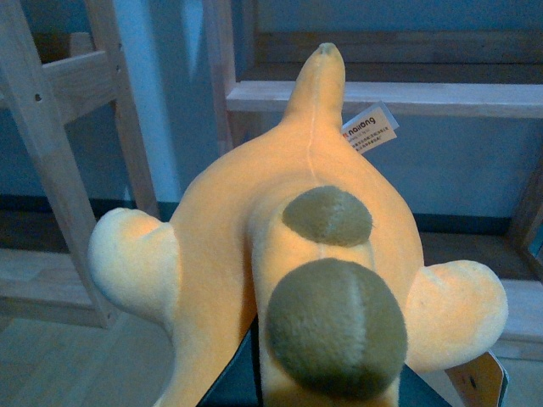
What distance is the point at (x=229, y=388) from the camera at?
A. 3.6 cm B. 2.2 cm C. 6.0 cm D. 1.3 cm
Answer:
C
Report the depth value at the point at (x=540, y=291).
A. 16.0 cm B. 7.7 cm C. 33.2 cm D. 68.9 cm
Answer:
D
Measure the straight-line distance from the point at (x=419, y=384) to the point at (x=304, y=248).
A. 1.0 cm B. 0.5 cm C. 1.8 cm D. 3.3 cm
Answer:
D
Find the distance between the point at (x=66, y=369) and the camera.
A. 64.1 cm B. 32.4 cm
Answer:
A
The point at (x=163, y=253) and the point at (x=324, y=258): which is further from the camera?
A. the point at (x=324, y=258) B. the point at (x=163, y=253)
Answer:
B
